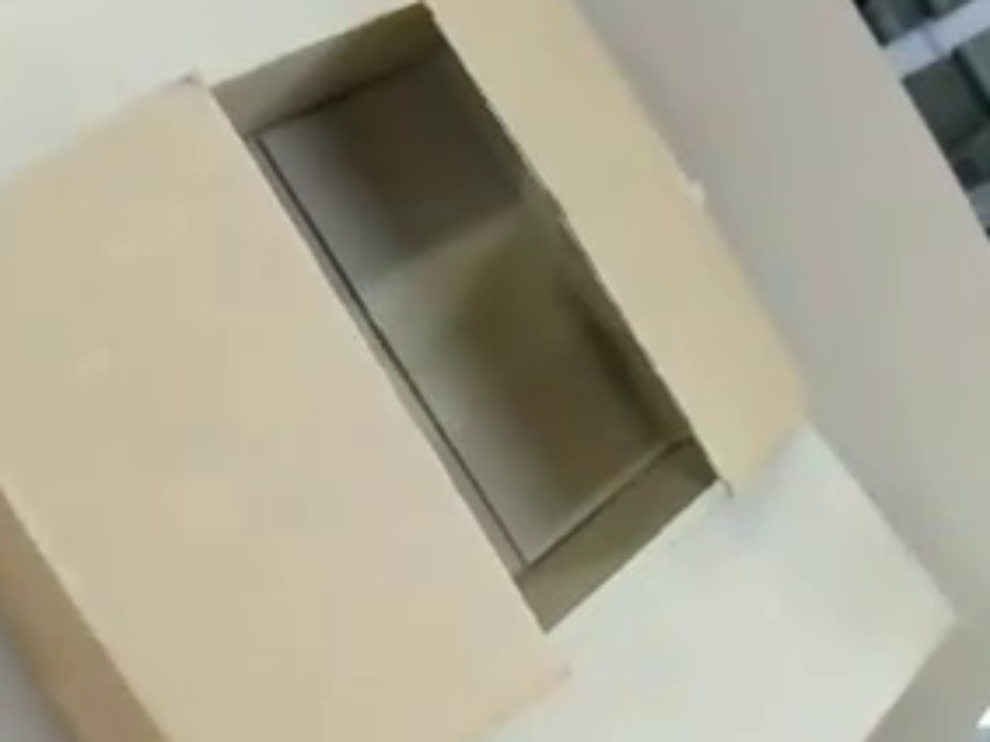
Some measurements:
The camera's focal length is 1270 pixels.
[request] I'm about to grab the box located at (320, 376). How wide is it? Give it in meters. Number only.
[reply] 0.234
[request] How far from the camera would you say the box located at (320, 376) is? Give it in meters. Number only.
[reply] 0.406
